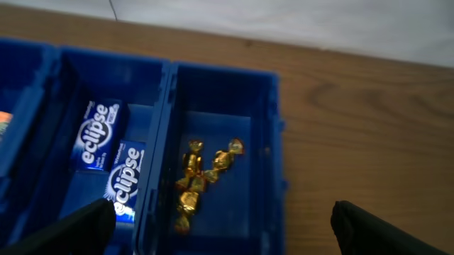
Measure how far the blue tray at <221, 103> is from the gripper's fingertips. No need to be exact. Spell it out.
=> Seventeen centimetres
